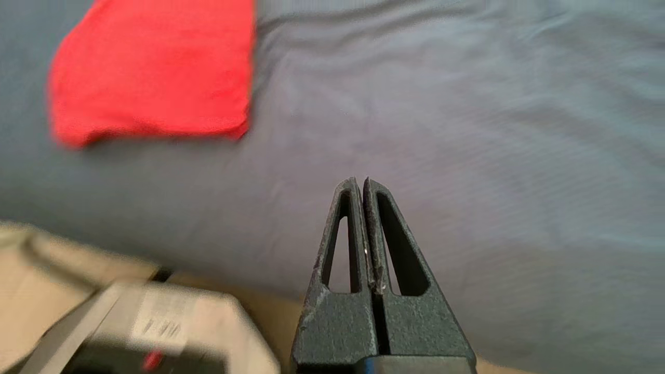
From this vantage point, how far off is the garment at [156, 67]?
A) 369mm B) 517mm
A
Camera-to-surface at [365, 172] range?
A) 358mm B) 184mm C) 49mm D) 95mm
A
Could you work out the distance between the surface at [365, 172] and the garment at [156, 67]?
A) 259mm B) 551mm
A
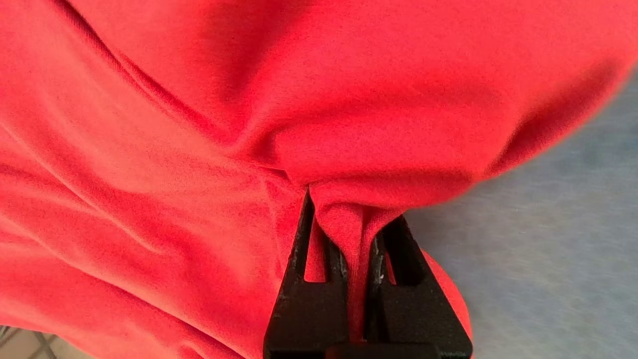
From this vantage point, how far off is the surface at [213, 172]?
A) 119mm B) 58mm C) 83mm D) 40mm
A
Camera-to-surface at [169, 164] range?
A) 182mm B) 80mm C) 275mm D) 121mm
D
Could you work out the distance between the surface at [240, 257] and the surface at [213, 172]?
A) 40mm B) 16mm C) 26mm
A
